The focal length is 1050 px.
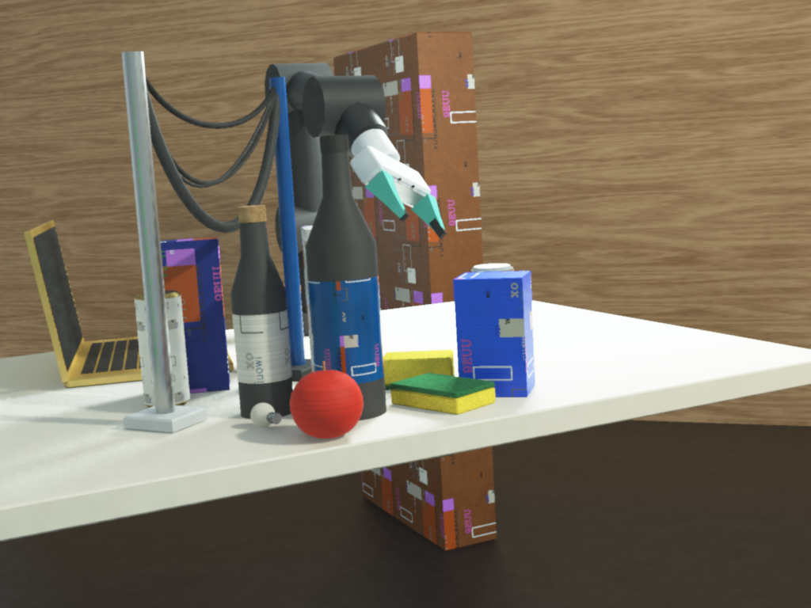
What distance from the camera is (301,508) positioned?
367.1 centimetres

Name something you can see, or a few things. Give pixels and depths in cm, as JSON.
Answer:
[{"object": "bulb", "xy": [264, 415], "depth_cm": 110.1}]

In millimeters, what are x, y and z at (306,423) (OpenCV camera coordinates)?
(-96, 117, 1030)

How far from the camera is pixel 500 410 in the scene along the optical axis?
3.702 feet

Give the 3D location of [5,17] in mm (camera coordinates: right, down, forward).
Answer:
(-2063, -1482, 5446)

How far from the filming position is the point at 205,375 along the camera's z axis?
1.306 meters

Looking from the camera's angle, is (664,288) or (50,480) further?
(664,288)

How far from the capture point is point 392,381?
1257mm

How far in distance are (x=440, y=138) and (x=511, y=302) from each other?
6.358 ft

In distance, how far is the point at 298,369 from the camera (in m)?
1.344

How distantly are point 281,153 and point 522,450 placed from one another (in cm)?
306.7

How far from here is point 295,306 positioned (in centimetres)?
135.9

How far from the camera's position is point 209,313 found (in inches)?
51.07

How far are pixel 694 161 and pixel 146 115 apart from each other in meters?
3.575

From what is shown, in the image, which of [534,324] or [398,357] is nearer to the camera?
[398,357]

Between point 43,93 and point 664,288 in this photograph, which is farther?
point 43,93

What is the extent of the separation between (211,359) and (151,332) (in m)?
0.185

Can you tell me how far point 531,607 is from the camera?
276.4 centimetres
